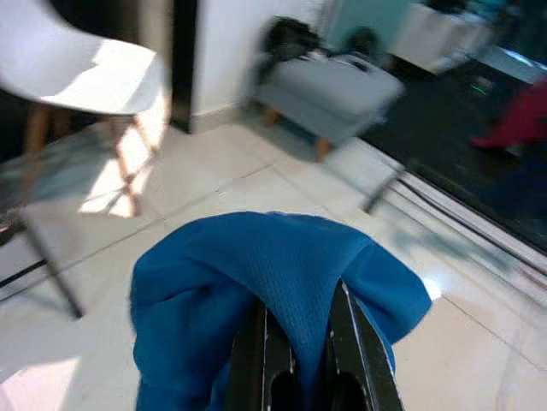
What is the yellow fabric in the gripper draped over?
The fabric is blue, not yellow, and it hangs over the dark jaws of the gripper.
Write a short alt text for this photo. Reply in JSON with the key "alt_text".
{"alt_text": "A gripper holding up a piece of cloth above a tiled floor, with furniture blurred in the background"}
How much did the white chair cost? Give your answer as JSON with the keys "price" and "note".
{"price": null, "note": "The photo can't show what the chair cost."}
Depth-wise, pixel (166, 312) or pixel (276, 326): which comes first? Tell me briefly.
Closer: pixel (276, 326)
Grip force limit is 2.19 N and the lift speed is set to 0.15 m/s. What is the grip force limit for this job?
The grip force limit is 2.19 N.
